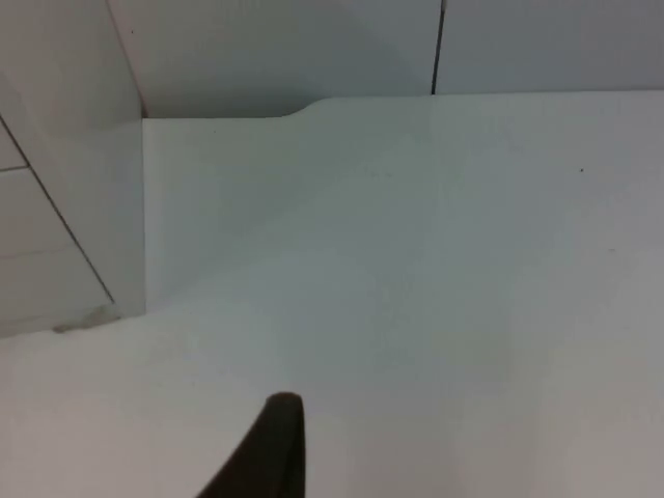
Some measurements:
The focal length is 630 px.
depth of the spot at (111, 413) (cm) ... 46
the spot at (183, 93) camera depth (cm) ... 65
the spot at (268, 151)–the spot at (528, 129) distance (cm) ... 26
